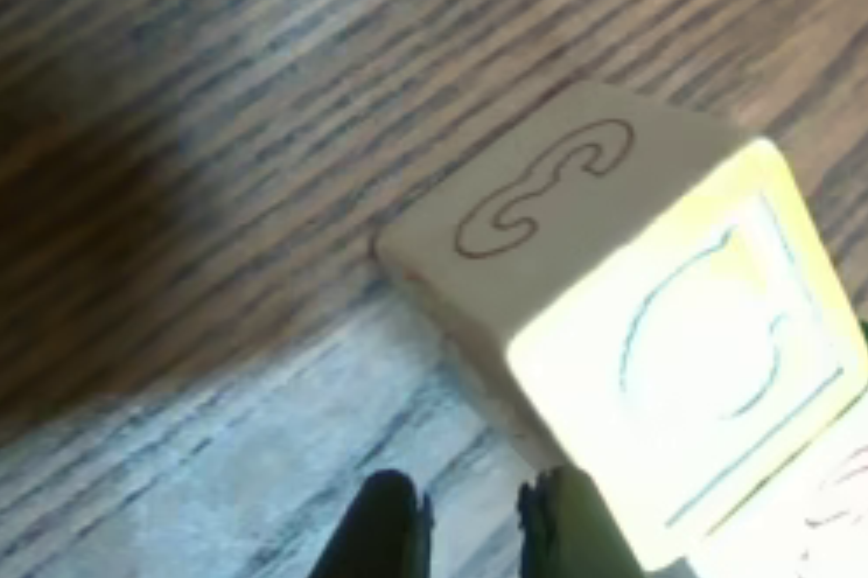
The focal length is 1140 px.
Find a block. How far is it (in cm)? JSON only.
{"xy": [610, 260], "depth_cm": 9.1}
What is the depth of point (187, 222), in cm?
10.7
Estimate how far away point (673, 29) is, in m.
0.12
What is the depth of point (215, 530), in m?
0.11
